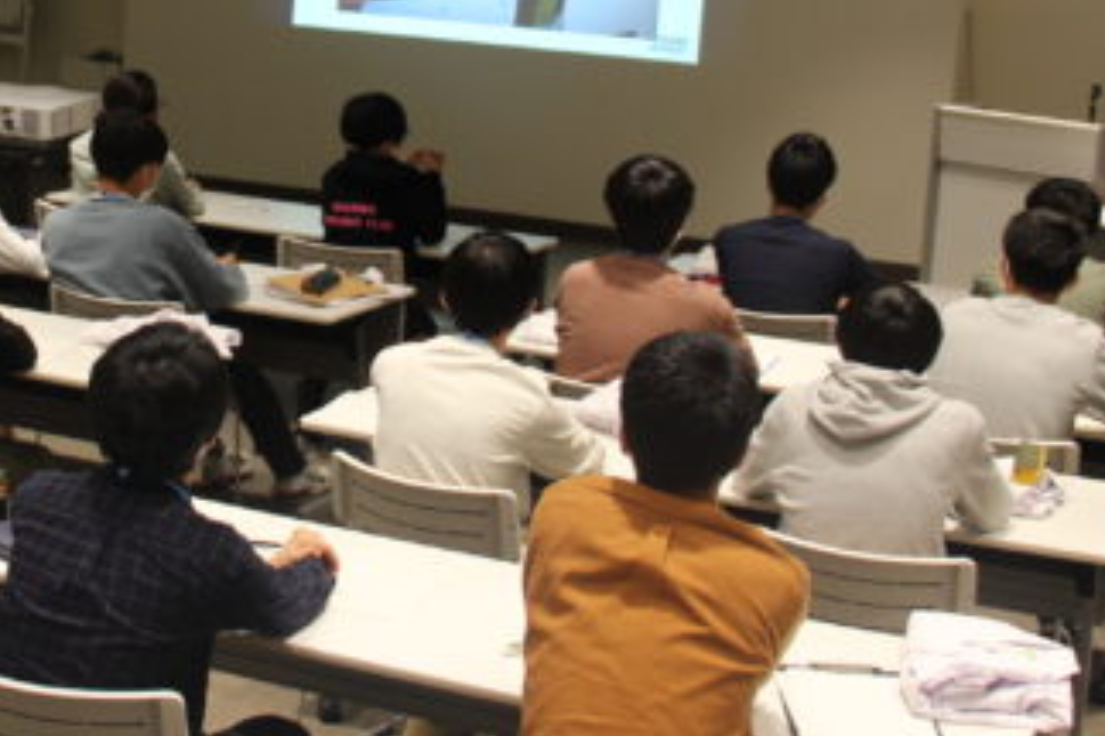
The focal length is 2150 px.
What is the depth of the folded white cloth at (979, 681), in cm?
319.7
